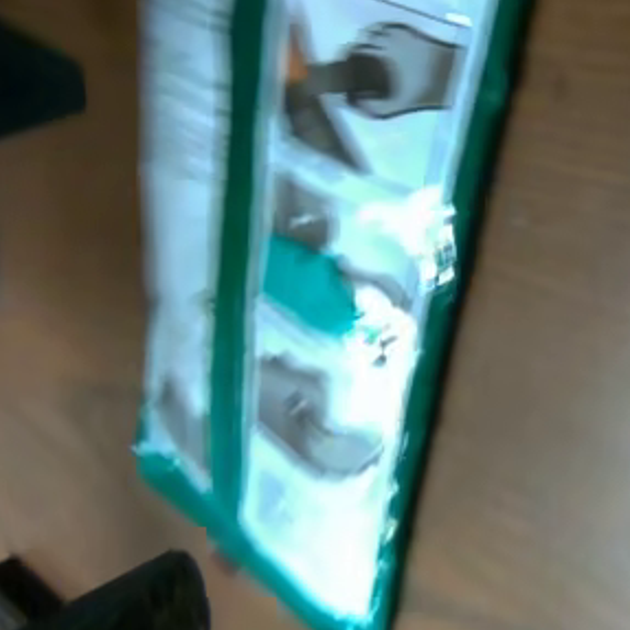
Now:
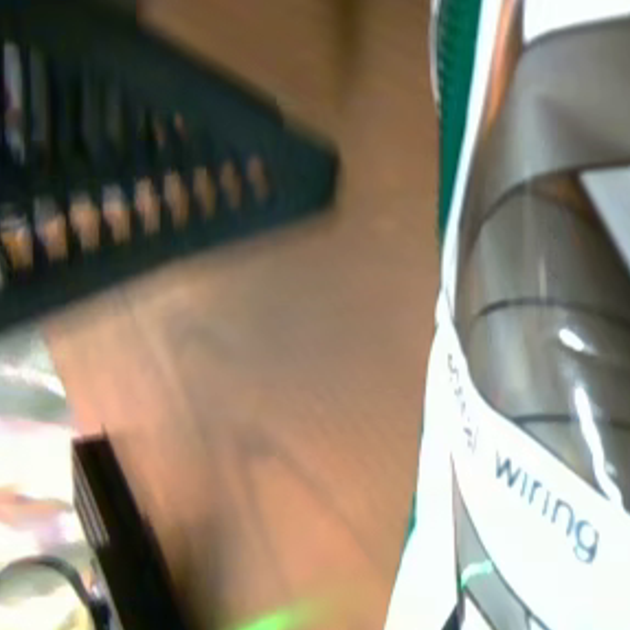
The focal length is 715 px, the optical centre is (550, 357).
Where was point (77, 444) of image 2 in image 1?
out of view
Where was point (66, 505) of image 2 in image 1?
out of view
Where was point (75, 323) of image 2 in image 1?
out of view
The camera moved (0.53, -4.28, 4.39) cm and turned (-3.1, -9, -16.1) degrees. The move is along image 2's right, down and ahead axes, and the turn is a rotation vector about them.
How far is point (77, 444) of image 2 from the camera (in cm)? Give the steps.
Match in image 1: out of view, so can't triangulate
Depth ≈ 50.5 cm
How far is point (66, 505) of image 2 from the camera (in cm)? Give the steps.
Match in image 1: out of view, so can't triangulate
Depth ≈ 93.4 cm
